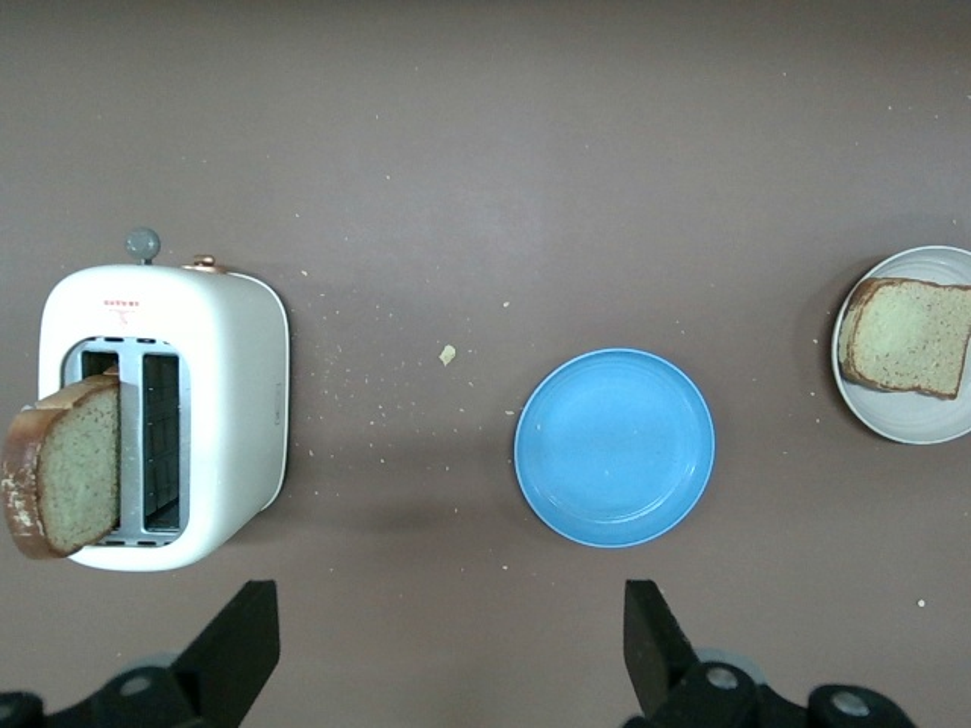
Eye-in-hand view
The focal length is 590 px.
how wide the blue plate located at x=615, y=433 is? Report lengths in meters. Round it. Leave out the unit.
0.20
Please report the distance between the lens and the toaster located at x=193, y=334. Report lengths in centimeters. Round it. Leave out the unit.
41
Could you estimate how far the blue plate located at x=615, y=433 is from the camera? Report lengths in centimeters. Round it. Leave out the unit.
59
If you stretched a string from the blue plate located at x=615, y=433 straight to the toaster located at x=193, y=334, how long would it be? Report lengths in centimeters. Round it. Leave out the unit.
39
